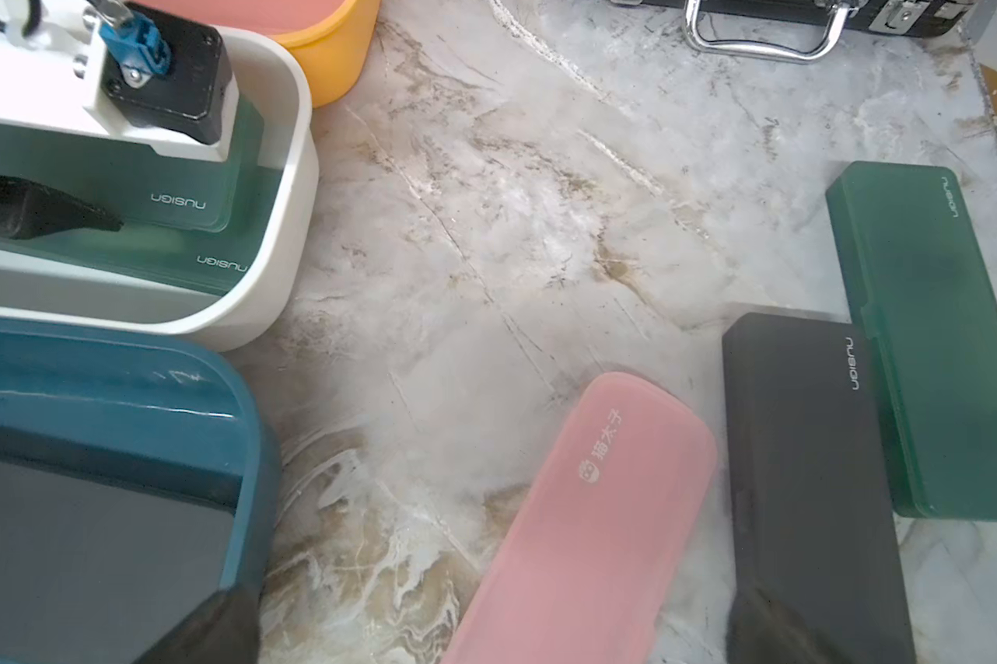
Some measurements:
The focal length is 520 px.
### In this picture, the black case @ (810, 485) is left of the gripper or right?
right

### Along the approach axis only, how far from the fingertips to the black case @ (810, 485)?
approximately 13.5 cm

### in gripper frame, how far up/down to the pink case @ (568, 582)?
12.4 cm down

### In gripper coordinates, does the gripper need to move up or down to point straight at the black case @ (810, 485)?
down

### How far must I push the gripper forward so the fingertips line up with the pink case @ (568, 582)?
approximately 10.5 cm

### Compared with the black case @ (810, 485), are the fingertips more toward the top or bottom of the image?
bottom

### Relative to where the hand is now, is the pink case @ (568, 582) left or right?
right

